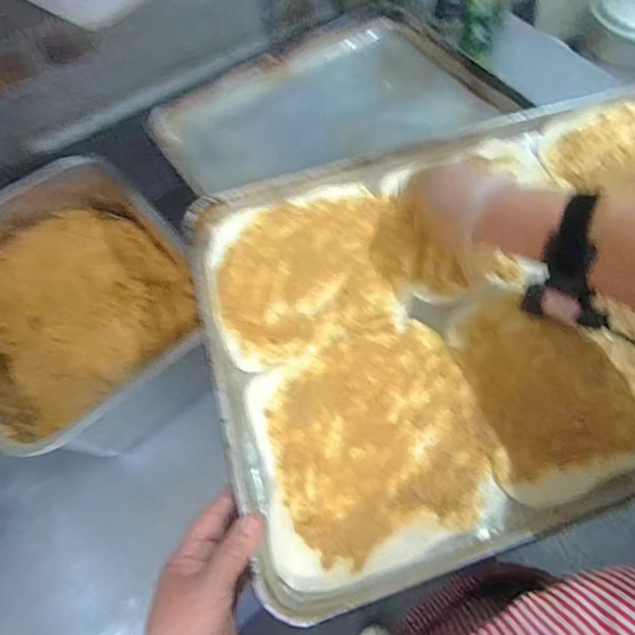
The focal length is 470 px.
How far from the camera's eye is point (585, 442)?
36.6 centimetres

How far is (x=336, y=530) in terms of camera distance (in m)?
0.367

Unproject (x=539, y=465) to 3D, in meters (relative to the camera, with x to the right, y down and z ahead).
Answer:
(0.185, 0.123, 0.365)

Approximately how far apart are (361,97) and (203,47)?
0.451 meters

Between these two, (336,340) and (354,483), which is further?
(336,340)

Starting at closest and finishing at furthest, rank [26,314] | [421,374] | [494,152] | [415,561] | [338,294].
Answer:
1. [415,561]
2. [421,374]
3. [338,294]
4. [494,152]
5. [26,314]

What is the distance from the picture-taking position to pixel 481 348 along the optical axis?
41.8cm

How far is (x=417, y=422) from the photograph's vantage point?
1.289ft

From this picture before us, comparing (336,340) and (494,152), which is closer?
(336,340)

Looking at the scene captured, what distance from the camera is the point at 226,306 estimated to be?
1.537ft

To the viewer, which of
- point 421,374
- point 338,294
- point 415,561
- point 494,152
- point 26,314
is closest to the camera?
point 415,561

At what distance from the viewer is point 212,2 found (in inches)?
34.48

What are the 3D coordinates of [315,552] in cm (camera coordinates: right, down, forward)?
(0.1, 18.1, 36.2)

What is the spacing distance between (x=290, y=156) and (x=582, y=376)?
0.432m

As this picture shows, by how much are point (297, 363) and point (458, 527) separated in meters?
0.193

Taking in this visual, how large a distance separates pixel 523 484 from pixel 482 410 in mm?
66

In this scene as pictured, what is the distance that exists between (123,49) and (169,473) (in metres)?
0.713

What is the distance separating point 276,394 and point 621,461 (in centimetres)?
29.9

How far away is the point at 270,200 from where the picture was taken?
518 mm

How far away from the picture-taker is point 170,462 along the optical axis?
0.711 m

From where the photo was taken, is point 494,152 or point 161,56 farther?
point 161,56

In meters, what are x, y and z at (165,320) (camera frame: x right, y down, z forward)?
(-0.193, 0.005, 0.643)

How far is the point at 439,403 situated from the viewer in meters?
0.398
